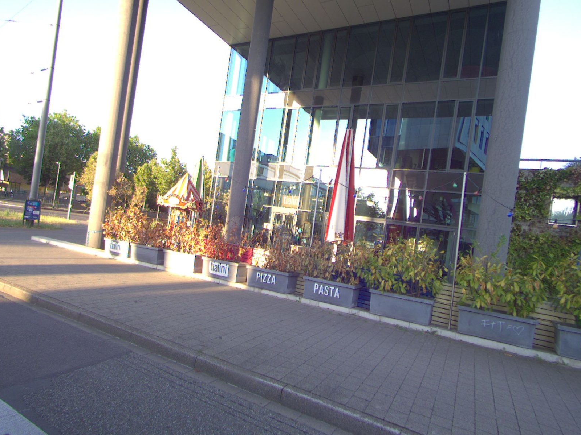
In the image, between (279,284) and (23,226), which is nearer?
(279,284)

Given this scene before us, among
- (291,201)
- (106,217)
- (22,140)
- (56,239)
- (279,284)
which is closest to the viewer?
(279,284)

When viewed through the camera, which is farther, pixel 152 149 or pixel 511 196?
pixel 152 149

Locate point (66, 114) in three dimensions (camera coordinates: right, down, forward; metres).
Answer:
(-42.49, -18.87, 66.25)

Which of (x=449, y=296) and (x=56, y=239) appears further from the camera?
(x=56, y=239)

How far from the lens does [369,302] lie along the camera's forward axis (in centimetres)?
683

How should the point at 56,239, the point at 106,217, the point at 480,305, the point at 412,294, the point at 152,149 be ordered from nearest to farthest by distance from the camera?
1. the point at 480,305
2. the point at 412,294
3. the point at 106,217
4. the point at 56,239
5. the point at 152,149

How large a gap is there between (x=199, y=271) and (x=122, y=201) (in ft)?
17.6

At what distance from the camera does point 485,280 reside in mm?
5701

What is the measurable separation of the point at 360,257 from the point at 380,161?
31.0ft

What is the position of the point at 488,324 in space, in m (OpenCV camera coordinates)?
(2.99, 1.56, 5.55)

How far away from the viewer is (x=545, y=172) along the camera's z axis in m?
17.0

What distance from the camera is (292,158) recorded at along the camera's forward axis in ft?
56.3

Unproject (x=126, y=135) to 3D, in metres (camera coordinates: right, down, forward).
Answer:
(-6.25, -3.00, 13.36)

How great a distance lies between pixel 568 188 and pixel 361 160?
9385mm

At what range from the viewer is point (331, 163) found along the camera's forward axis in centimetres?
1625

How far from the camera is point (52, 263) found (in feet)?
25.1

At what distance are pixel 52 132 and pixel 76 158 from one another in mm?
7110

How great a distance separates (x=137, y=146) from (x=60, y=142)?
17417mm

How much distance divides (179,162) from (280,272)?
88.3 ft

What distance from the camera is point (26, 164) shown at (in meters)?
55.3

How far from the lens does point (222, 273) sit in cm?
774

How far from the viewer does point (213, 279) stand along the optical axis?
7940 millimetres
